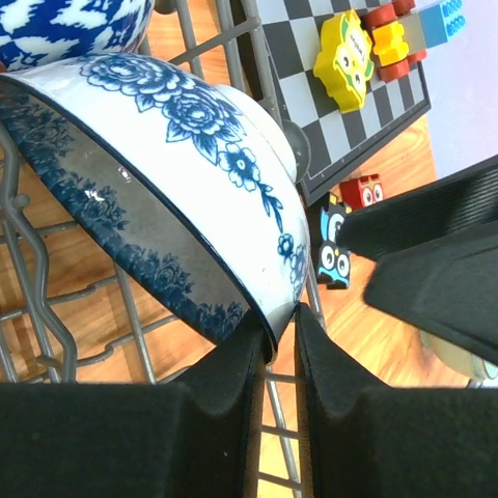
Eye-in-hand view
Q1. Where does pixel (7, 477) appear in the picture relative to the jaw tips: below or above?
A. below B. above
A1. A. below

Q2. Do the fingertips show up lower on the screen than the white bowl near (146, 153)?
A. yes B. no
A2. A. yes

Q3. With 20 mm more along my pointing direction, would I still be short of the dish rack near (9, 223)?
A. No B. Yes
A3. B. Yes

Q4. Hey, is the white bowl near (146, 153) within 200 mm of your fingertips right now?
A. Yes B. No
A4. A. Yes

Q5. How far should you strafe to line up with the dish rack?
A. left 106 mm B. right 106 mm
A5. A. left 106 mm

